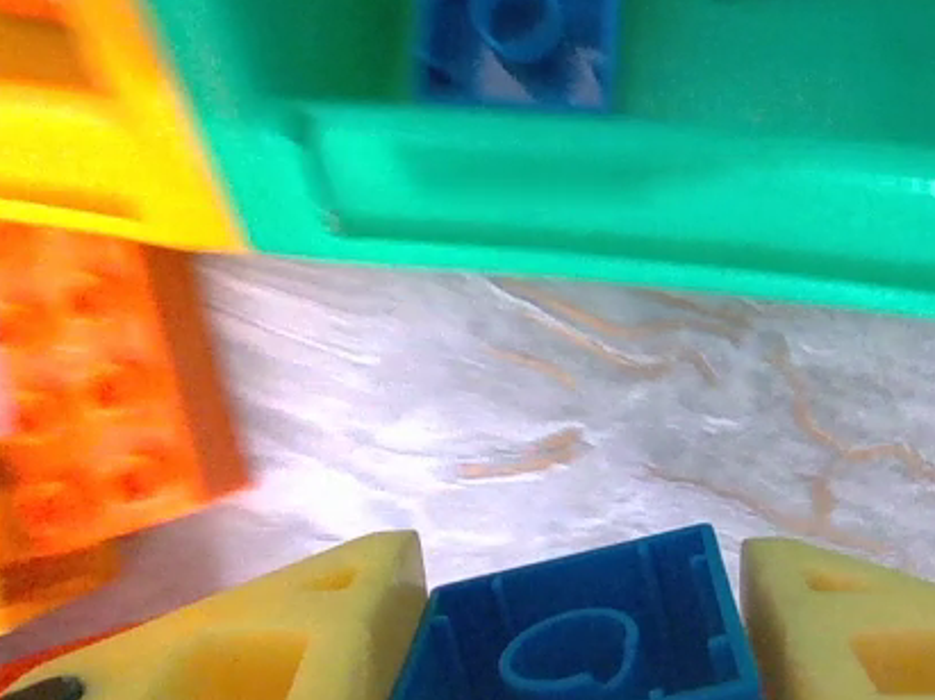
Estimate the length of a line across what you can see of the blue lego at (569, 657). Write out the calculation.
True size ≈ 3.1 cm
Endpoints: (408, 657), (751, 657)
Size in pixels = 751 - 408 = 343 px
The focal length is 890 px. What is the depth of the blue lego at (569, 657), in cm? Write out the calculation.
Depth = focal length * true size / size in pixels = 890 * 3.1 / 343 = 8.0 cm
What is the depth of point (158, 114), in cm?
11.9
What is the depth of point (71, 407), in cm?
15.3
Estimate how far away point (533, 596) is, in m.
0.091
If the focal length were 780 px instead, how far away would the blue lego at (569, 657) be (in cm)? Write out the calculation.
Depth = focal length * true size / size in pixels = 780 * 3.1 / 343 = 7.0 cm
